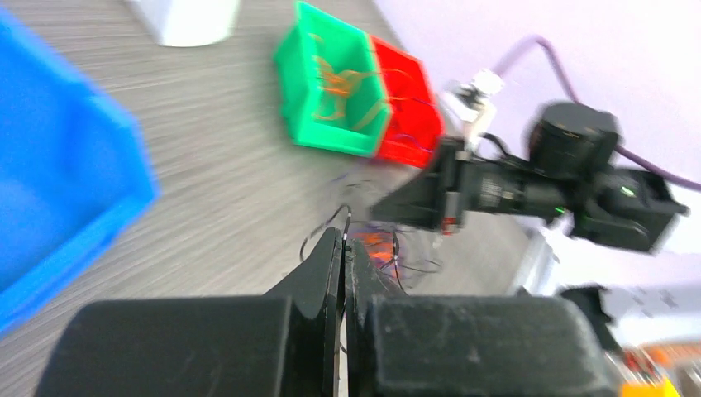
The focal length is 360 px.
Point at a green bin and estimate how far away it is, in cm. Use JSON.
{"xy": [325, 132], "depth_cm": 43.8}
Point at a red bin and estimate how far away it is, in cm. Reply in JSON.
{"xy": [415, 126], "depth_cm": 58.2}
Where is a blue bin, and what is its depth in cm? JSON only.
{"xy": [78, 189], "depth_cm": 28.6}
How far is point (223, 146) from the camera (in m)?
0.390
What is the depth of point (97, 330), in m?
0.032
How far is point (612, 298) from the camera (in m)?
0.460
